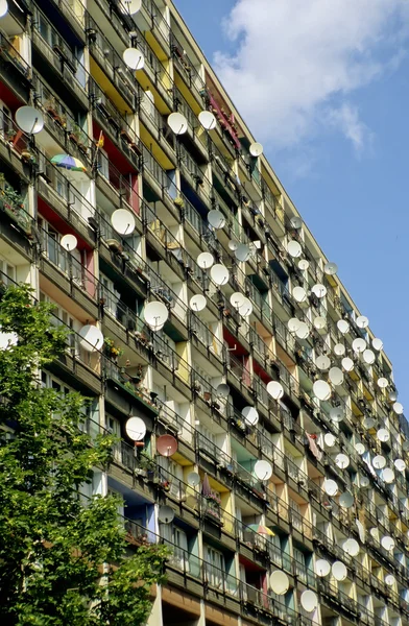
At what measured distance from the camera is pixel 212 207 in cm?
6056

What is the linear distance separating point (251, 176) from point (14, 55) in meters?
31.4

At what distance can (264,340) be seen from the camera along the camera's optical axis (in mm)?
66375

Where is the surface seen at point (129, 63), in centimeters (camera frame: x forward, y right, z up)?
(5175, -317, 1063)

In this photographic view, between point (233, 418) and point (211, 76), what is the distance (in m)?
20.2

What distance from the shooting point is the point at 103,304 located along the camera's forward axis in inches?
1714

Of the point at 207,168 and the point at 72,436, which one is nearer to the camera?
the point at 72,436

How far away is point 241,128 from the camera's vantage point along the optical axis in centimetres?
7044

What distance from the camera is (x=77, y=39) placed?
4681 cm

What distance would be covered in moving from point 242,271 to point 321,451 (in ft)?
43.2

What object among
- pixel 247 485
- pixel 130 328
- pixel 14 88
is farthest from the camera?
pixel 247 485

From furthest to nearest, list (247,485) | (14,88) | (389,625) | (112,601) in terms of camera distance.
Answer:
(389,625)
(247,485)
(14,88)
(112,601)

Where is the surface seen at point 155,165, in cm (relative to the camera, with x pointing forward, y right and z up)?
(5416, -216, 657)

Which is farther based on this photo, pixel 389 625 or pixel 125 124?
pixel 389 625

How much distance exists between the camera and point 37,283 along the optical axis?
125ft

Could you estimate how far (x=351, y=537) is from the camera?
72562mm

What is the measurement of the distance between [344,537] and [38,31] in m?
39.5

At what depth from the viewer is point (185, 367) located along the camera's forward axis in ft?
169

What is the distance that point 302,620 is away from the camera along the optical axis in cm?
5797

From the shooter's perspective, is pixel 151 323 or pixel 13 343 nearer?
pixel 13 343

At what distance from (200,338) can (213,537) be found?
31.9ft

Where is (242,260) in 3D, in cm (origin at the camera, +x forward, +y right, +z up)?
(6191, 194, 268)

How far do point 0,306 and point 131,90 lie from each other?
24.8 meters
